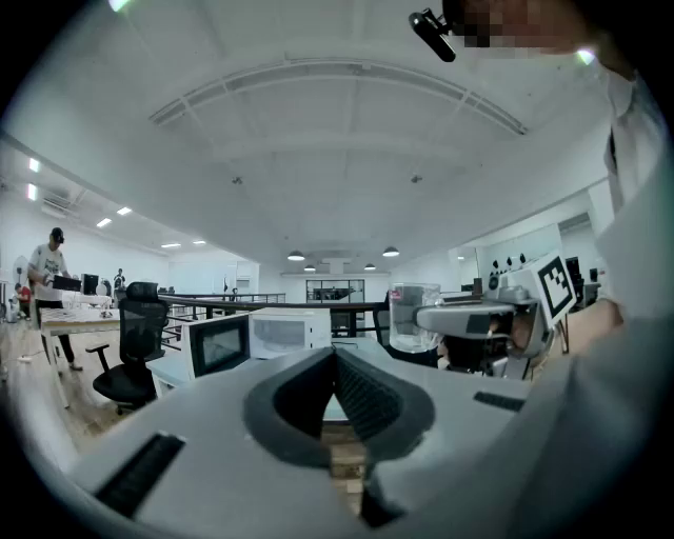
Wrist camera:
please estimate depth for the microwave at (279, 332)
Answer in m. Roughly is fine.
0.8
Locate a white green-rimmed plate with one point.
No white green-rimmed plate in this image
